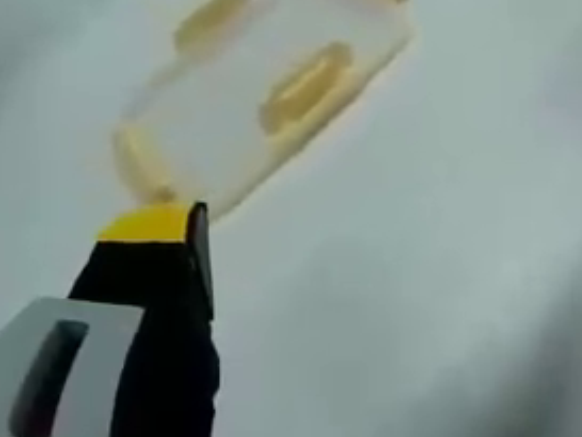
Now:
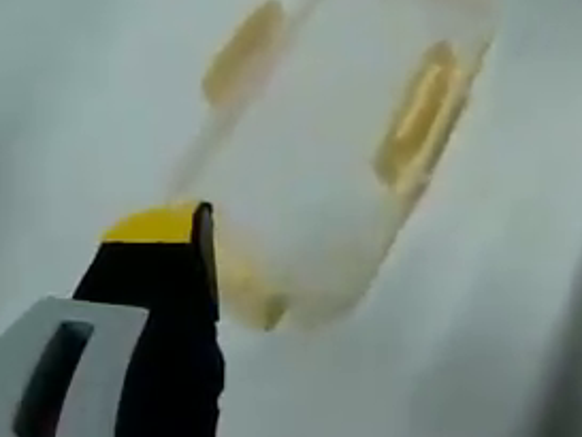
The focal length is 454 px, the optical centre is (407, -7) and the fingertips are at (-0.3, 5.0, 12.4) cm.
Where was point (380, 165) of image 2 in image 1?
[264, 119]
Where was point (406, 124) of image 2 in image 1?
[289, 93]
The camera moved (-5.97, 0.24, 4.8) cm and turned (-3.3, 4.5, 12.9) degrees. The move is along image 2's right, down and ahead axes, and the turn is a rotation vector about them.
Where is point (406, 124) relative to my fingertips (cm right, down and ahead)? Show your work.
Same point in image 1: (289, 93)
Lens distortion: small
Without the rotation = (289, 93) rotated by (3.3, -4.5, -12.9) degrees = (275, 96)
Parallax in x = 275 - 406 = -131 px
Pixels from centre = 275 - 407 = -132 px
Depth = (focal length * move right - pixels from centre * move ahead) / parallax = (454 * (-5.97) - (-132) * 4.8) / (-131) = (-2710.38 - (-633.6)) / (-131) = -2076.78 / (-131) = 15.9 cm
Right of the camera = (x - centre x) * depth / focal length = (406 - 407) * 15.9 / 454 = 0.0 cm
Down from the camera = (y - centre y) * depth / focal length = (124 - (-7)) * 15.9 / 454 = 4.6 cm
Offset = (right, down, depth) - fingertips = (0.0, 4.6, 15.9) - (-0.3, 5.0, 12.4) = (0.3, -0.4, 3.5) cm
Would closing now pinch that exact spot? no
